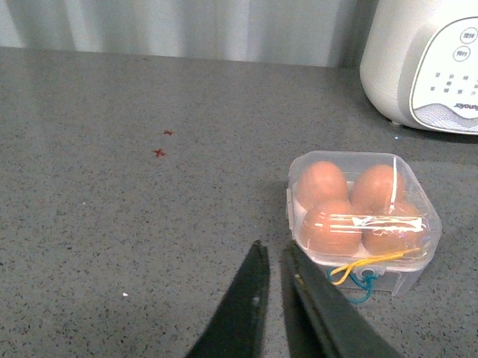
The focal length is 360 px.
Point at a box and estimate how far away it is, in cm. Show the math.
Pixel: (382, 230)
Edges: (289, 221), (441, 226)
Apparent size = √((441 − 289)² + (226 − 221)²) = 152 px
Real size ≈ 10.0 cm
Distance = focal length × real size / apparent size = 360 × 10.0 / 152 = 23.7 cm
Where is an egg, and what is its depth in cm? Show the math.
Pixel: (322, 181)
Edges: (295, 190), (343, 176)
Apparent size = √((343 − 295)² + (190 − 176)²) = 50 px
Real size ≈ 4.1 cm
Distance = focal length × real size / apparent size = 360 × 4.1 / 50 = 29.5 cm
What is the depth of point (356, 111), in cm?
53.3
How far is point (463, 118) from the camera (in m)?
0.43
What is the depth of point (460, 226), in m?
0.34
